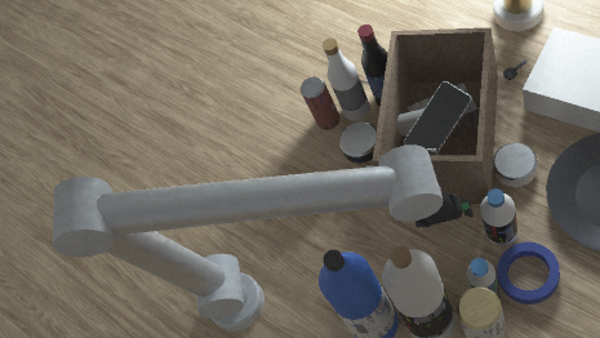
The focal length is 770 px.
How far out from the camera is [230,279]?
1.427 m

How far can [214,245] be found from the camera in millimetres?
1622

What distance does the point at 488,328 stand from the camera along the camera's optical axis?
1.265m

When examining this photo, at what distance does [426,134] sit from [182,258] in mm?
505

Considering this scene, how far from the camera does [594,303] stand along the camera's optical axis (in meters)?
1.332

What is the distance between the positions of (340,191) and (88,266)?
74.7 cm

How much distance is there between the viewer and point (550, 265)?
136.4cm

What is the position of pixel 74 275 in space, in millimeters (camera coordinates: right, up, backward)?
(-472, -223, -1689)

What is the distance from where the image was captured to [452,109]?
1.447 m

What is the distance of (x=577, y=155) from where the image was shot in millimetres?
1460

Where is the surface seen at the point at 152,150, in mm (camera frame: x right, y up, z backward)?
(-331, 43, -1795)

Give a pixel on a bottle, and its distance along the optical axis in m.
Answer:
(373, 61), 1.533 m

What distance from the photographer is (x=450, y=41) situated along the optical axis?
152.2cm

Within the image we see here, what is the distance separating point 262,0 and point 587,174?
914 mm
